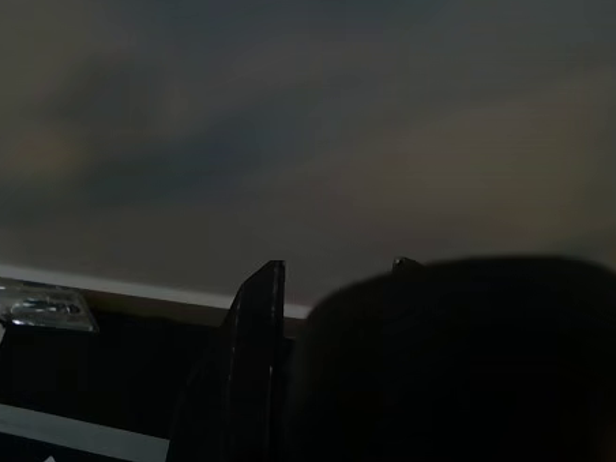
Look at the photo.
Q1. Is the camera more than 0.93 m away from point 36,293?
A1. No

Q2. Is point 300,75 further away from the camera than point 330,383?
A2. Yes

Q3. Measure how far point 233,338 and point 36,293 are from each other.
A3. 0.621 m

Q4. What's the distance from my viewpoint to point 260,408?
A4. 0.073 m

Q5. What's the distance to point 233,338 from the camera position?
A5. 0.087 m

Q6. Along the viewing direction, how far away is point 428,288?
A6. 0.095 m

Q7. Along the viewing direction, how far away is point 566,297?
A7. 0.095 m

